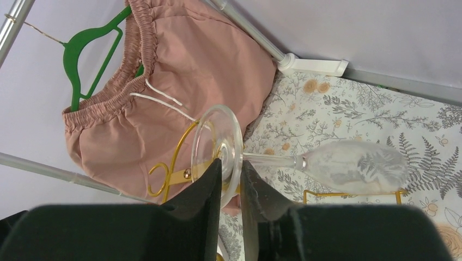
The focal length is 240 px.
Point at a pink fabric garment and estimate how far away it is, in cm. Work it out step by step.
Location: (209, 66)
Opposite edges: (117, 188), (218, 13)
Size in pixels = √((218 − 117)² + (188 − 13)²) = 202 px
Actual size ≈ 43.4 cm
Distance = focal length × actual size ÷ size in pixels = 240 × 43.4 ÷ 202 = 51.6 cm
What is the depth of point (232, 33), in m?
0.537
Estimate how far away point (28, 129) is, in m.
0.585
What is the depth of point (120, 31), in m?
0.447
